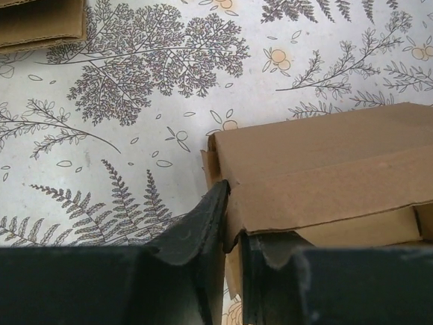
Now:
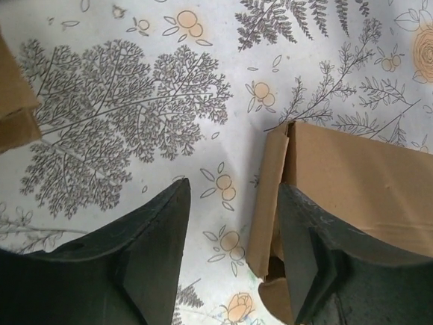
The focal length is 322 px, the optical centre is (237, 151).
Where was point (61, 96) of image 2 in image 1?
[114, 36]
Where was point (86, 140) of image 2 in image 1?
[123, 69]
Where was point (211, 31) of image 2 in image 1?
[239, 5]
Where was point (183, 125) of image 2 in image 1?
[202, 72]
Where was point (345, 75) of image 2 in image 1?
[367, 56]
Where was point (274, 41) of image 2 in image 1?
[295, 19]
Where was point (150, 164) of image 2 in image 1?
[168, 97]
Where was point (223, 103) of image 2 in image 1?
[240, 60]
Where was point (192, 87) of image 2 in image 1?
[216, 44]
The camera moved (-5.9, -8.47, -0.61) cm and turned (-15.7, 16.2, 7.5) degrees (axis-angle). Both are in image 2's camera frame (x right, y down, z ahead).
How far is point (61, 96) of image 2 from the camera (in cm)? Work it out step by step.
Match in image 1: (114, 36)
Lens distortion: small
Without the rotation = (114, 36) rotated by (15.7, -16.2, -7.5) degrees = (-69, -83)
Shift in y = -83 - 96 = -179 px
Pixels from centre = -83 - 151 = -234 px
Depth = (focal length · move down - pixels from centre · move ahead) / shift = (322 · (-8.47) - (-234) · (-0.61)) / (-179) = (-2727.34 - 142.74) / (-179) = -2870.08 / (-179) = 16.0 cm
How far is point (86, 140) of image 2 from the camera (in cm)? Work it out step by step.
Match in image 1: (123, 69)
Lens distortion: small
Without the rotation = (123, 69) rotated by (15.7, -16.2, -7.5) degrees = (-39, -32)
Shift in y = -32 - 140 = -172 px
Pixels from centre = -32 - 151 = -183 px
Depth = (focal length · move down - pixels from centre · move ahead) / shift = (322 · (-8.47) - (-183) · (-0.61)) / (-172) = (-2727.34 - 111.63) / (-172) = -2838.97 / (-172) = 16.5 cm
